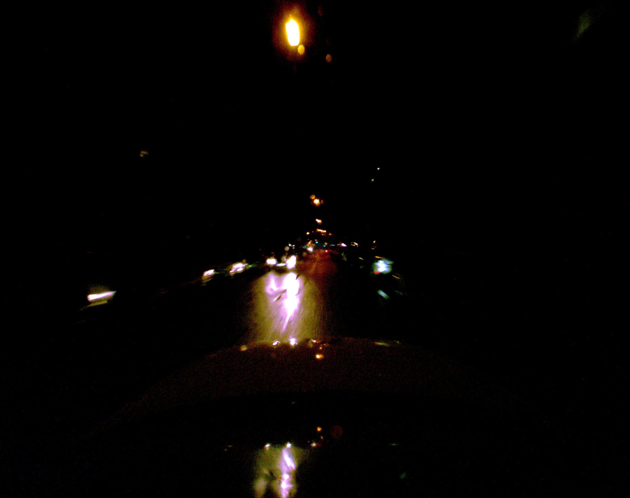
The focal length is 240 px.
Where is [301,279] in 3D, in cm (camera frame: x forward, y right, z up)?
(1205, -89, -159)

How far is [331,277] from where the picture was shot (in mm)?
12358

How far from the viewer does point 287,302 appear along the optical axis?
22.1 feet

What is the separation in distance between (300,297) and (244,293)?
6.78 ft

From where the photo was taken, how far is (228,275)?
13054 millimetres

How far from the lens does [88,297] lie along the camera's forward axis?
502cm

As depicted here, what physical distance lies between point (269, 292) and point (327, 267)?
11.7 metres

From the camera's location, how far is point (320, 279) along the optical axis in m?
11.5

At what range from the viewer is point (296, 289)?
9061mm

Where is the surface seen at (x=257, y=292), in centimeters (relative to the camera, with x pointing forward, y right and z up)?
(828, -217, -154)

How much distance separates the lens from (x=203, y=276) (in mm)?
10318

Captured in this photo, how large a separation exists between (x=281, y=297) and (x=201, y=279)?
4.62 meters

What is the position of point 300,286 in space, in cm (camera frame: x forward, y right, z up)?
(956, -77, -156)

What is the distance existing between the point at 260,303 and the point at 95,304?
355 centimetres

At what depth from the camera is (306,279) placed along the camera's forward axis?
39.1 feet

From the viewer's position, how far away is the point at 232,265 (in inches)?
529

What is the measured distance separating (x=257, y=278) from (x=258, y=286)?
9.64 feet
